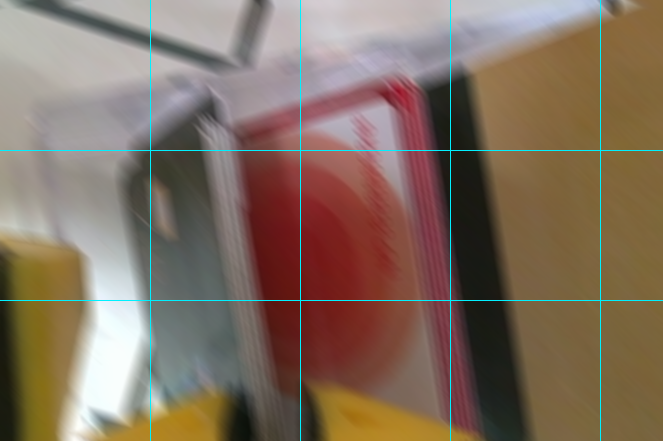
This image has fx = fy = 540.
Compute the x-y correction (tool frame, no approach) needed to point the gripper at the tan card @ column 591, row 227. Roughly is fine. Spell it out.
five centimetres right, three centimetres up
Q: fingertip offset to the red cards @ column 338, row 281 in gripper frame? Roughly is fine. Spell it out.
one centimetre right, two centimetres up, one centimetre forward
